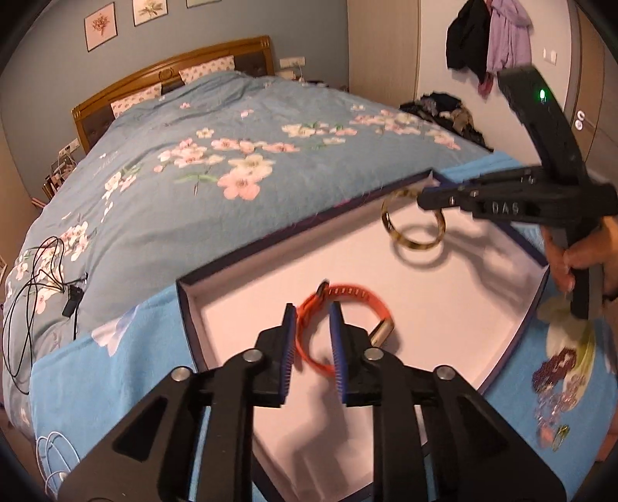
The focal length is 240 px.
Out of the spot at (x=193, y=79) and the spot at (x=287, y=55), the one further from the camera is the spot at (x=287, y=55).
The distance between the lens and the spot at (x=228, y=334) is 16.1 centimetres.
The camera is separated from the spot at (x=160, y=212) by 33.7 centimetres.
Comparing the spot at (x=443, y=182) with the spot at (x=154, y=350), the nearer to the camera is the spot at (x=154, y=350).
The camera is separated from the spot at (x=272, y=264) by 19.8 centimetres.
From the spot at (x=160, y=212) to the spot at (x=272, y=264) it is 27.1 centimetres.
